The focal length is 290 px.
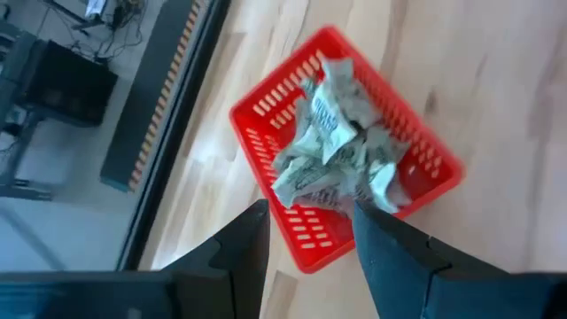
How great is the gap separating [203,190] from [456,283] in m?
0.297

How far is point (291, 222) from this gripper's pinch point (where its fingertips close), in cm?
9.7

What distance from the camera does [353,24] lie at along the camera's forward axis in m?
0.278

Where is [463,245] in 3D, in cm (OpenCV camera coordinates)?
(11.7, 5.5, 18.7)

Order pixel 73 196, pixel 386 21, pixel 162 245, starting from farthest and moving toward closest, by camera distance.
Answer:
pixel 73 196 > pixel 162 245 > pixel 386 21

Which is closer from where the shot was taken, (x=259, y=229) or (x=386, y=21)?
(x=259, y=229)

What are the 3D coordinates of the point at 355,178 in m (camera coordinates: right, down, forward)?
(0.047, 0.011, 0.194)

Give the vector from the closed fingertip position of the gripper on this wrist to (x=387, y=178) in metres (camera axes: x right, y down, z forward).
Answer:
(0.045, -0.010, 0.046)

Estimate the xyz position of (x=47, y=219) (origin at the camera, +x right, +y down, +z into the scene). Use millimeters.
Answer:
(-1979, 475, 2353)

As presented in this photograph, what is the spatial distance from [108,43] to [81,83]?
63.9cm

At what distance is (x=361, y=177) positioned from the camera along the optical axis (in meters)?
0.192

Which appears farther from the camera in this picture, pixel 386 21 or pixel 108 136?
pixel 108 136

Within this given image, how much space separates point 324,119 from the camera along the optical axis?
199mm

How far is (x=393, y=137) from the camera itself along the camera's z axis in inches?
8.48

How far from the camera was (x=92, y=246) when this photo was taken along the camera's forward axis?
1.912m

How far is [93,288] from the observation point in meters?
0.035

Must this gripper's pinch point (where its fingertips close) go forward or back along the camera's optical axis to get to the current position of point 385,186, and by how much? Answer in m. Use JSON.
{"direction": "forward", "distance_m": 0.046}

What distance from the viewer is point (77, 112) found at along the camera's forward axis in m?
2.122

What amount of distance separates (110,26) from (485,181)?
3188 millimetres

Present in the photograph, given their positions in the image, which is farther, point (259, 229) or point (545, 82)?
point (545, 82)

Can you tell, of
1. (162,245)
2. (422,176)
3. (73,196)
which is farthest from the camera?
(73,196)

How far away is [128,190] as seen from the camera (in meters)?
1.843

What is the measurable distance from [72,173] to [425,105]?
9.195ft

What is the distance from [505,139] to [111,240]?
2137mm

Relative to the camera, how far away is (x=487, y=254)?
0.180 metres

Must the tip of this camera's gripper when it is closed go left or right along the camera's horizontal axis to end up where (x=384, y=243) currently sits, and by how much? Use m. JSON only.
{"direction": "right", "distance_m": 0.017}

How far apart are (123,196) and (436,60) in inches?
81.06
